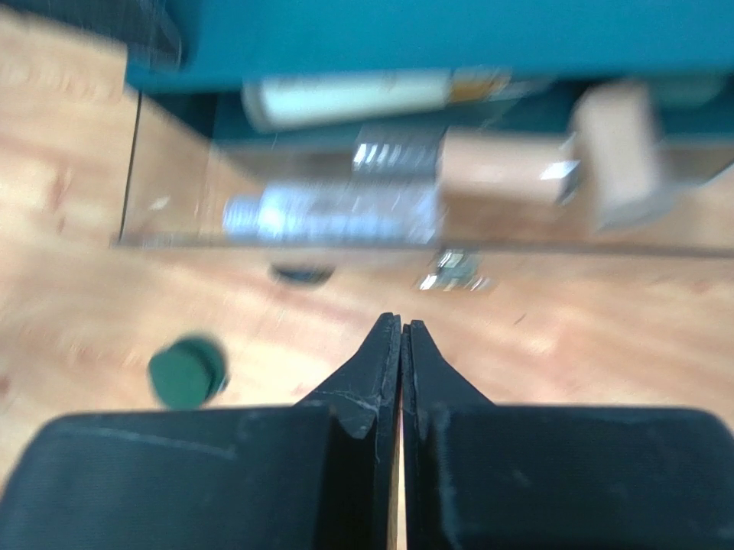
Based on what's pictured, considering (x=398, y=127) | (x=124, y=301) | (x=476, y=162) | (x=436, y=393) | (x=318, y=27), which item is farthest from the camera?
(x=124, y=301)

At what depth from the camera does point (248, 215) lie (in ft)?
0.92

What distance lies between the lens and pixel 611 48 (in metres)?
0.20

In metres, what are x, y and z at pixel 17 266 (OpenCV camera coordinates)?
(-0.299, -0.007, 0.446)

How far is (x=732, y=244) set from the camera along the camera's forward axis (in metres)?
0.32

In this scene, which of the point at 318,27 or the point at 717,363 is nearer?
the point at 318,27

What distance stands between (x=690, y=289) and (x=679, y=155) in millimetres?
95

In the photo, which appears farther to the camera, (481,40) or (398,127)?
(398,127)

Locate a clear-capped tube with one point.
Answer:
(332, 213)

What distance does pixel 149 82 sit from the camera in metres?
0.25

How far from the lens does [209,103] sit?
309 millimetres

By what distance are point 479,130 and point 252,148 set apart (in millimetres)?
144

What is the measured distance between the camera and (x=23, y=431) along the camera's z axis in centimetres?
42.1

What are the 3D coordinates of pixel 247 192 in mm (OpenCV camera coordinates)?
(-96, -66, 407)

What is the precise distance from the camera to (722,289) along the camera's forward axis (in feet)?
1.03

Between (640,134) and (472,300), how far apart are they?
15.9cm

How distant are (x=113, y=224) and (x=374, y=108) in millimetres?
273

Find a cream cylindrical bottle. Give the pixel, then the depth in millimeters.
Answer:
[349, 100], 262 millimeters

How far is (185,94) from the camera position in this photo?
287 mm
